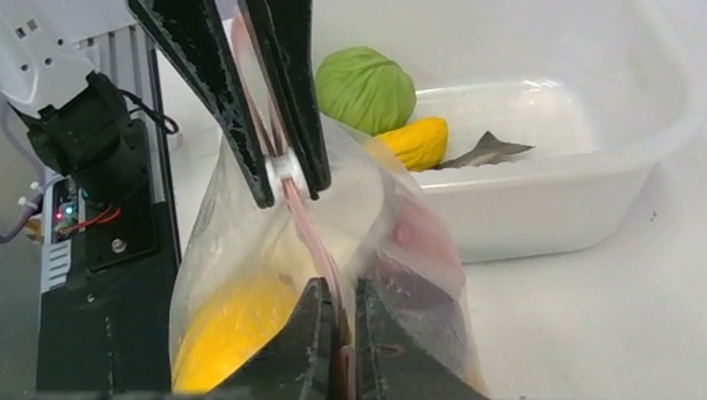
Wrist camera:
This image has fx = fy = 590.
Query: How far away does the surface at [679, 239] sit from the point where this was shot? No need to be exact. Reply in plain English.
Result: The distance between the lens and the surface at [679, 239] is 493 mm.
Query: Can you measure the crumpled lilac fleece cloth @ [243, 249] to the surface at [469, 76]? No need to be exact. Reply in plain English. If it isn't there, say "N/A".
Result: N/A
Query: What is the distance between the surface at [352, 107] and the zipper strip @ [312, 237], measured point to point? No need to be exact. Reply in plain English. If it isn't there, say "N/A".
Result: The Euclidean distance from the surface at [352, 107] to the zipper strip @ [312, 237] measures 393 mm.
